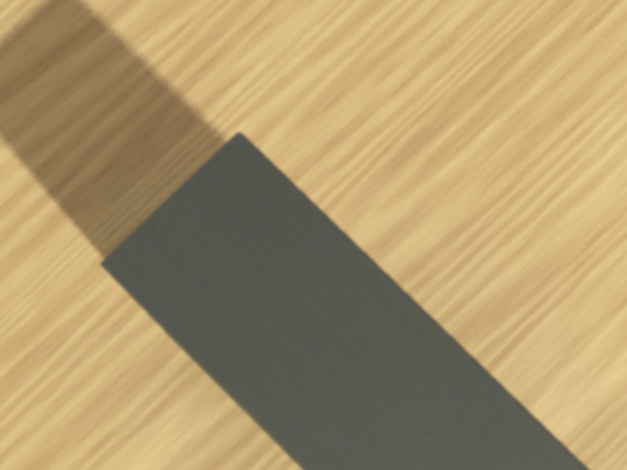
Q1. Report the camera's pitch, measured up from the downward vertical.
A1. Approx. 13 deg

